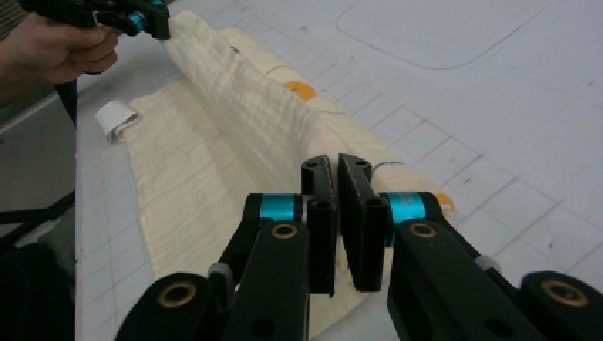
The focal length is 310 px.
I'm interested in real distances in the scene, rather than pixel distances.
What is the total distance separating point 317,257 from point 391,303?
0.068 ft

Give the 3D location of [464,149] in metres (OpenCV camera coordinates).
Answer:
(0.087, -0.011, 0.164)

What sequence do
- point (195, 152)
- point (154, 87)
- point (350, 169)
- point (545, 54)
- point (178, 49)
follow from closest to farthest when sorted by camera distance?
point (350, 169) < point (545, 54) < point (195, 152) < point (178, 49) < point (154, 87)

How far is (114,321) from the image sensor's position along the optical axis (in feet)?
0.573

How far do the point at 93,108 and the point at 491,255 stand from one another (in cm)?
41.5

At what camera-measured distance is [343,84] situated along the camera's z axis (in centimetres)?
23.0

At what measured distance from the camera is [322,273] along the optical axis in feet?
0.261

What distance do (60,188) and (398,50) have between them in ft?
5.495

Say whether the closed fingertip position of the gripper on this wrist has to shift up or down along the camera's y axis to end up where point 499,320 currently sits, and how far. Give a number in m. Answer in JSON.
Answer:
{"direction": "down", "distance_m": 0.016}

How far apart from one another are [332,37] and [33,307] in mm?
356

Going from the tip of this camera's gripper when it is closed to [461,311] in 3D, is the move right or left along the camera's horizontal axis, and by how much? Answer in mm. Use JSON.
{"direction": "right", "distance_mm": 16}

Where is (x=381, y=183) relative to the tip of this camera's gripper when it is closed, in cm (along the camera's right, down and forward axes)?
(2.8, 0.0, 2.8)

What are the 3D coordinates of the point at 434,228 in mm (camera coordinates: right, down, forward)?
(30, 13, 70)

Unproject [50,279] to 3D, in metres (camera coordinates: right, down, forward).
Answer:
(-0.248, 0.108, 0.303)

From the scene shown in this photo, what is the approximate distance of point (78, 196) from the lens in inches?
10.34

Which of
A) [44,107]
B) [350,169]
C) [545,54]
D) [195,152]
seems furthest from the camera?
[44,107]

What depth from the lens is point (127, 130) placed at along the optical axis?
30.3cm

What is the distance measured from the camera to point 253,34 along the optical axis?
33.2cm

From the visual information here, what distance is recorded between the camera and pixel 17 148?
1.847 m

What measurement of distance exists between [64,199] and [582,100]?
1662mm

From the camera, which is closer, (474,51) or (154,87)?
(474,51)

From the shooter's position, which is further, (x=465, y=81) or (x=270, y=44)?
(x=270, y=44)

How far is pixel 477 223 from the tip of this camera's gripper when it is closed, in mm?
78

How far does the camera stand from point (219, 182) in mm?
213

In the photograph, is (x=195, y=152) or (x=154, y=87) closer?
(x=195, y=152)

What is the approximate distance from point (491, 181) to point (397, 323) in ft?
0.354

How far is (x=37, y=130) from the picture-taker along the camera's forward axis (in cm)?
190.9
